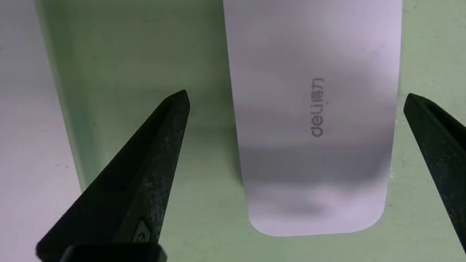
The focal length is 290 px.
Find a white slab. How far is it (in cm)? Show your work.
Location: (309, 83)
Opposite edges: (232, 92), (397, 92)
Size in the image = 397 - 232 = 165 px
Real size ~ 5.9 cm
Distance = focal length * real size / size in the image = 290 * 5.9 / 165 = 10.4 cm
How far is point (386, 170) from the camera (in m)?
0.117
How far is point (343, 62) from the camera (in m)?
0.100
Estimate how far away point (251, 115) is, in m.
0.107
